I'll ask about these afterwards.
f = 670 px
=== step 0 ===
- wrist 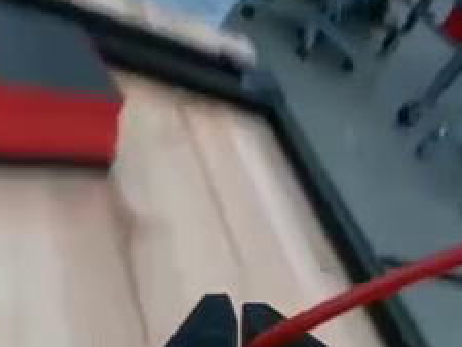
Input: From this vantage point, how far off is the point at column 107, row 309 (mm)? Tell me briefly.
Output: The camera is 346 mm from the point at column 107, row 309.
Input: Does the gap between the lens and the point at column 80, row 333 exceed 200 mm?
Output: Yes.
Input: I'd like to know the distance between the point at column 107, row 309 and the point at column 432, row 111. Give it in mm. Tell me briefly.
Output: That's roughly 3340 mm.
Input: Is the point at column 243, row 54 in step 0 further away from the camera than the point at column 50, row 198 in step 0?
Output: Yes.
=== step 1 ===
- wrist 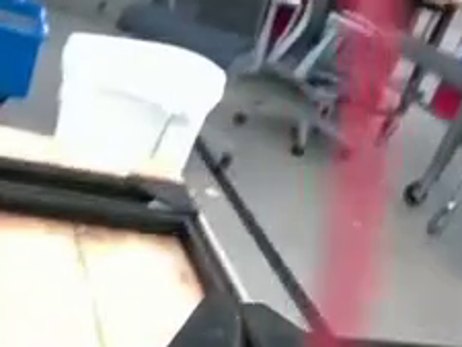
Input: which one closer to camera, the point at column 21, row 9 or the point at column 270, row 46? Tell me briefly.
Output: The point at column 21, row 9 is nearer.
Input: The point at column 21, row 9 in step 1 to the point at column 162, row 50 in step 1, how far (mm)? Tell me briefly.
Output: The distance is about 472 mm.
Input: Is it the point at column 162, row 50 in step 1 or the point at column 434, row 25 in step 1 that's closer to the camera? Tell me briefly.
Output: The point at column 162, row 50 in step 1 is the nearer one.
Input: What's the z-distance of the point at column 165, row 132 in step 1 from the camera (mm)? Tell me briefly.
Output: Depth: 1645 mm.
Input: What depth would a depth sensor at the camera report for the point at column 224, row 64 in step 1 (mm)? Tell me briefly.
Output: 2531 mm, roughly.
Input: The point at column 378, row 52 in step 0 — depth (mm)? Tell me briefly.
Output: It's roughly 4137 mm from the lens.
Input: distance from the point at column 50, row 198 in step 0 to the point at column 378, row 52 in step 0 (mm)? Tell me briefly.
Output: Around 3942 mm.
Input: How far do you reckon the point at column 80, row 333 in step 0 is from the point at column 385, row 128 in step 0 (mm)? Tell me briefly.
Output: Roughly 3046 mm.
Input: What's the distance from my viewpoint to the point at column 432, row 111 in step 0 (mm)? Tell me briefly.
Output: The depth is 3485 mm.
